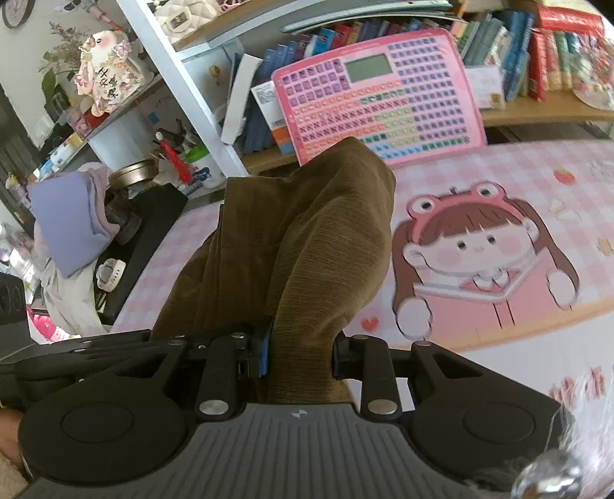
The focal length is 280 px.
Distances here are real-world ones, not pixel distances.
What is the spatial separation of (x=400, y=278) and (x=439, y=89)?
12.34 inches

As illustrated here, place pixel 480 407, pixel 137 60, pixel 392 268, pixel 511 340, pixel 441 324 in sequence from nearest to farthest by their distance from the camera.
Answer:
1. pixel 480 407
2. pixel 511 340
3. pixel 441 324
4. pixel 392 268
5. pixel 137 60

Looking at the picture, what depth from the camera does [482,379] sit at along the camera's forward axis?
0.059m

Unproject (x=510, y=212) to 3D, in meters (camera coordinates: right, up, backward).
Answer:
(0.257, 0.052, -0.272)

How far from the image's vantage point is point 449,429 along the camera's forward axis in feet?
0.149

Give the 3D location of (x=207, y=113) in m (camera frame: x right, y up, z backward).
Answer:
(-0.160, 0.255, -0.453)

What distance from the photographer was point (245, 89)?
41.5cm

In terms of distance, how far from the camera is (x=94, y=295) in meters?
0.501

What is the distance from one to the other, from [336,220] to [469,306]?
178 mm

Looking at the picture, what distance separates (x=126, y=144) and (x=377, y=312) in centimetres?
86.1

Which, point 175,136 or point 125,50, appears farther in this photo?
point 175,136

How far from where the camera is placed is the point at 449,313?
0.232 m

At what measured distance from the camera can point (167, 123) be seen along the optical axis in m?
0.785

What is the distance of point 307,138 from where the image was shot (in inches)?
17.32

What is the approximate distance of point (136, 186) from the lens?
26.13 inches

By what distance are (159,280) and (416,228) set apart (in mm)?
429

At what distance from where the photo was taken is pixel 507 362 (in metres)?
0.177

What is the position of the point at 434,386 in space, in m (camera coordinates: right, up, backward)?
(0.035, -0.033, -0.061)

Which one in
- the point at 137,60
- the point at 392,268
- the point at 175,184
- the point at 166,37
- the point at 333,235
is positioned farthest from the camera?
the point at 175,184

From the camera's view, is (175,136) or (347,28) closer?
(347,28)

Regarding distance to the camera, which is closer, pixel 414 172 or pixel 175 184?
pixel 414 172

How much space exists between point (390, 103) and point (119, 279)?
1.895 ft

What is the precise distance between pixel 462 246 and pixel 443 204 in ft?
0.259
